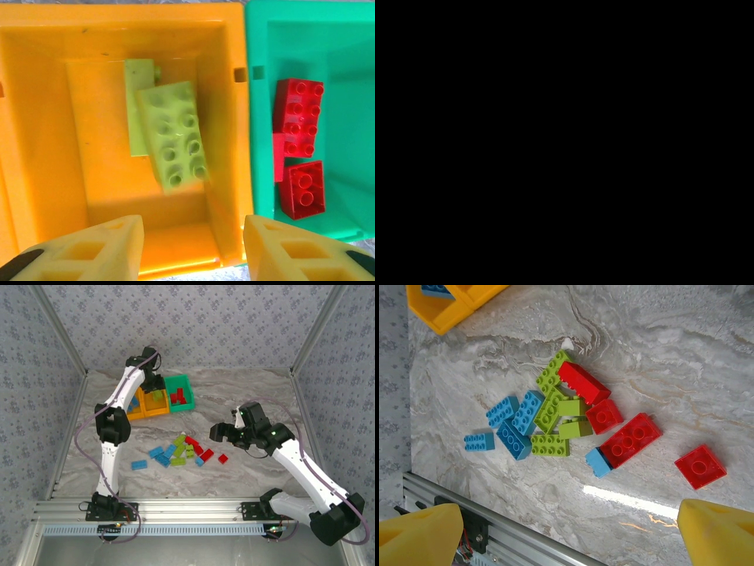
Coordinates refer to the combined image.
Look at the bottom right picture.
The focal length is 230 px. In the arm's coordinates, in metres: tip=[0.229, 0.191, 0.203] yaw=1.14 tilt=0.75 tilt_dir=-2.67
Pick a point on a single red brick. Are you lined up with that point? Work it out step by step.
Single red brick: pixel (700, 466)
Going straight down, the gripper lands at: (672, 455)
Error right in the picture: about 0.028 m
Error up in the picture: about -0.006 m
Picture right, in the arm's axes = (cos(yaw), sin(yaw)) = (cos(1.14), sin(1.14)) = (0.418, 0.909)
Picture up, in the arm's axes = (-sin(yaw), cos(yaw)) = (-0.909, 0.418)
Move = error right * picture right + error up * picture up = 0.028 * (0.418, 0.909) + (-0.006) * (-0.909, 0.418) = (0.017, 0.023) m
Target = tip + move = (0.229, 0.191) + (0.017, 0.023) = (0.246, 0.214) m
Length of the move = sqrt(0.017^2 + 0.023^2) = 0.029 m
Lined up (within 0.02 m)? 0.029 >= 0.02, so no
